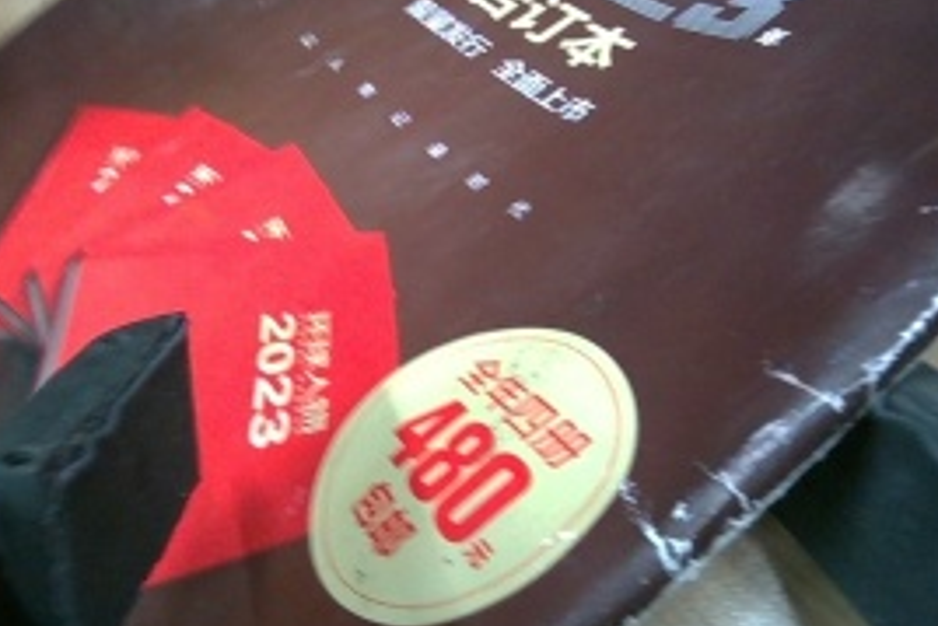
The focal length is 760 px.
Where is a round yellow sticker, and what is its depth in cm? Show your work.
Position in the image: (484, 449)
Edges: (339, 601), (594, 346)
Size in pixels = √((594 - 339)² + (601 - 346)²) = 361 px
Physical size ≈ 4.8 cm
Depth = focal length · physical size / size in pixels = 760 · 4.8 / 361 = 10.1 cm
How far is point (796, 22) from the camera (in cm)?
13.1
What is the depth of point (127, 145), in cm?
16.9
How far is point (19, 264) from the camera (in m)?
0.157
